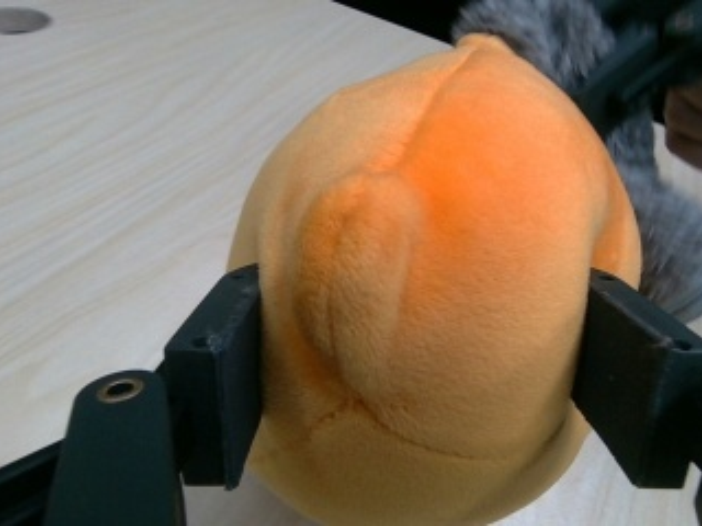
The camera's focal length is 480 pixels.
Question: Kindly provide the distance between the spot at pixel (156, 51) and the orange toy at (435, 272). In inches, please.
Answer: 14.2 inches

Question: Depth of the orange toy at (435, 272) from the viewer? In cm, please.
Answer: 7.2 centimeters

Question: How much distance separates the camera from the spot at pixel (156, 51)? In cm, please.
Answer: 35.6 centimeters

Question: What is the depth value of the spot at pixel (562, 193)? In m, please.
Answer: 0.076 meters

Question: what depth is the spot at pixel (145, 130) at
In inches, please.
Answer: 11.3 inches

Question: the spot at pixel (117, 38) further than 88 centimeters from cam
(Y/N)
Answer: N

